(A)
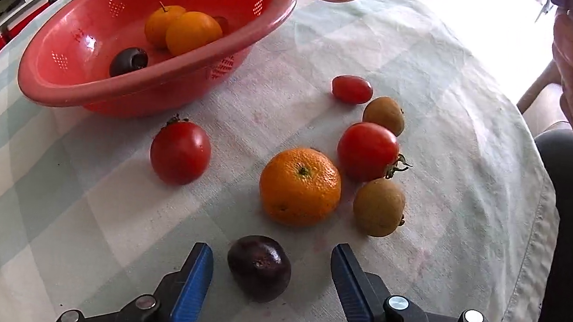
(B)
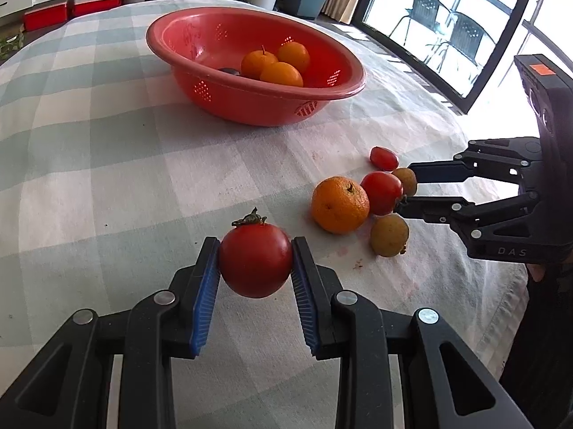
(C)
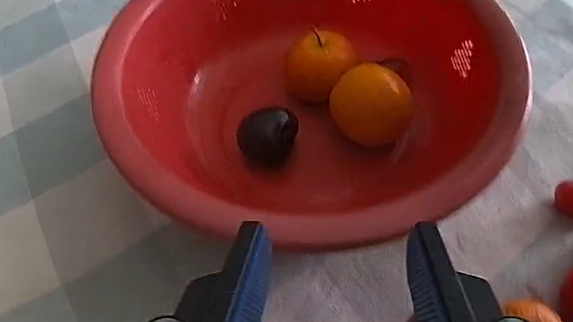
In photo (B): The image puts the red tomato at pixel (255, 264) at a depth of ten centimetres.
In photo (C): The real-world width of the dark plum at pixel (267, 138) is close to three centimetres.
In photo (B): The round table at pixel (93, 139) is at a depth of eighteen centimetres.
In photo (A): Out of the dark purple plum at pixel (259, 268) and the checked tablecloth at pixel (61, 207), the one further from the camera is the checked tablecloth.
